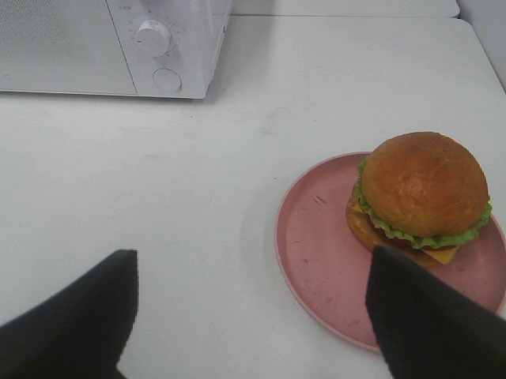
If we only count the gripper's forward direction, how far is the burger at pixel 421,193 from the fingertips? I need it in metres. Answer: 0.185
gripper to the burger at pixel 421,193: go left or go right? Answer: right
